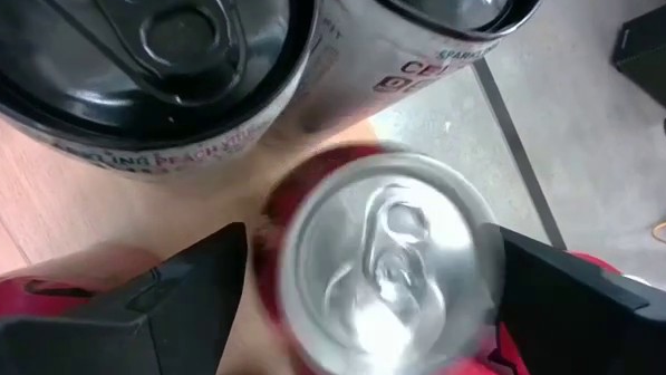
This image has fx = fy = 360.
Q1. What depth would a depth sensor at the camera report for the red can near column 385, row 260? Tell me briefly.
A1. 3.0 inches from the camera.

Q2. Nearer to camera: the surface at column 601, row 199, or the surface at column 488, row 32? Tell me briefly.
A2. The surface at column 488, row 32, it seems.

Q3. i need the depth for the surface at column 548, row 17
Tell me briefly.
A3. Looks like 65.9 inches.

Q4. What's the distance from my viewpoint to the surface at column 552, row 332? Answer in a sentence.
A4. It's about 3.0 inches away.

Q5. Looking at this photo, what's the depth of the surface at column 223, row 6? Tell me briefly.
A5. Approximately 2.2 inches.

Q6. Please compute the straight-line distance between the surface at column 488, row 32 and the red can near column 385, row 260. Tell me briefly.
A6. Best guess: 2.0 inches.

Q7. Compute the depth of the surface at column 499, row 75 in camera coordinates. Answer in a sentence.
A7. That's 61.2 inches.

